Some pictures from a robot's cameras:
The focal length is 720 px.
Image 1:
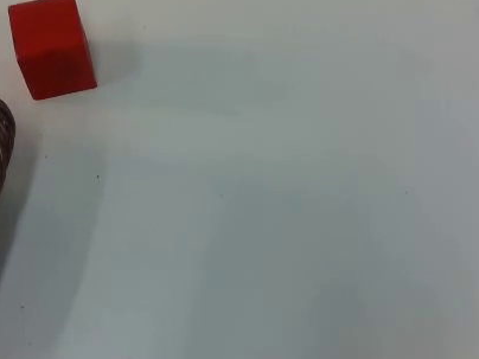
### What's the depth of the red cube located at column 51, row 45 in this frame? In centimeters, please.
50.6

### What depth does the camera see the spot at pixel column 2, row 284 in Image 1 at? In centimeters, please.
46.5

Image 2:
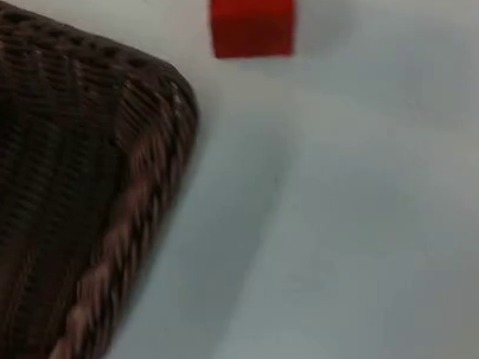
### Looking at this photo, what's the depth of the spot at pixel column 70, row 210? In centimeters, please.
40.1

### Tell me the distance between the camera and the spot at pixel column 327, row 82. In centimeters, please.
44.3

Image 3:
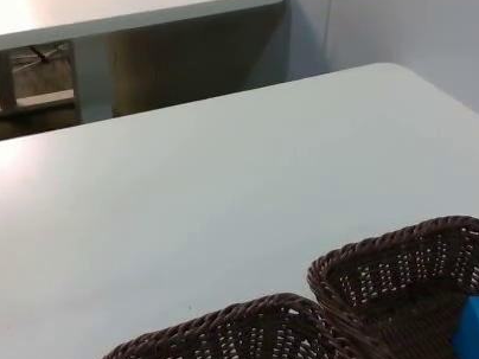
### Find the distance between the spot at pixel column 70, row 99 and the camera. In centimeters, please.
251.8

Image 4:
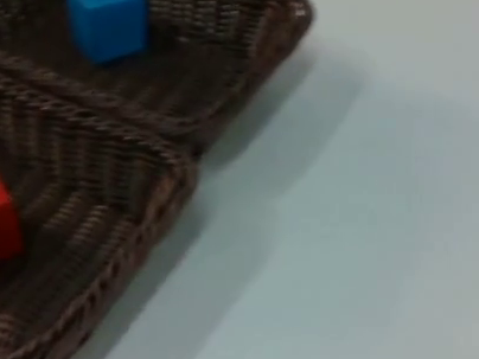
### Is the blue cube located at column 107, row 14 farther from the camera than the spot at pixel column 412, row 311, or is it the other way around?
blue cube located at column 107, row 14

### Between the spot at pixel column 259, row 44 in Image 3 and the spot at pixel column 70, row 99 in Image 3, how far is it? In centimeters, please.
121.1

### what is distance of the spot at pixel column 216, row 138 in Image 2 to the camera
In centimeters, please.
43.2

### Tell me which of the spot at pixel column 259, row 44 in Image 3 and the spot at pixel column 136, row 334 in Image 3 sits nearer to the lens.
spot at pixel column 136, row 334 in Image 3

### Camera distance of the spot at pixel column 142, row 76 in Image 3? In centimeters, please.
180.2

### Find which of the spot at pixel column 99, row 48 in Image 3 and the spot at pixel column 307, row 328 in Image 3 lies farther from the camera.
spot at pixel column 99, row 48 in Image 3

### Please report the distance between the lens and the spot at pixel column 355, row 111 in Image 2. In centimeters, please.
43.6

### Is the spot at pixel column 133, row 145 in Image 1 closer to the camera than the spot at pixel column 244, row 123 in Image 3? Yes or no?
yes

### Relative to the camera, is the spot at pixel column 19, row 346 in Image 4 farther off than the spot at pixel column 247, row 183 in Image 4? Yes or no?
no

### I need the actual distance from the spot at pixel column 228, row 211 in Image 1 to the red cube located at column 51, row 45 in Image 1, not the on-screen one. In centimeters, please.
16.9

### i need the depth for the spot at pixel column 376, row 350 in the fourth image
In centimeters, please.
44.0

